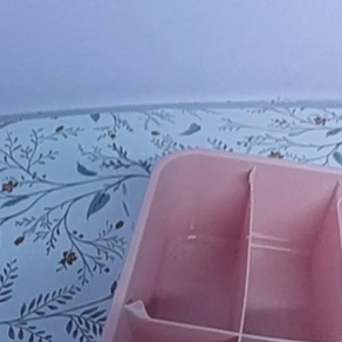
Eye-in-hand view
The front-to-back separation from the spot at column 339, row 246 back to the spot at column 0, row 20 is 0.16 m.
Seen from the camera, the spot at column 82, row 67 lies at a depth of 0.44 m.
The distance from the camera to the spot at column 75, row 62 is 0.43 m.
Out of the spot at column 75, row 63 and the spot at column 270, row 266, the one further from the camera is the spot at column 75, row 63.
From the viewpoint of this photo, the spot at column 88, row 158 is 0.38 m away.
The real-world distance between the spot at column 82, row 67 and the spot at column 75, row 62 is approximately 0.01 m.
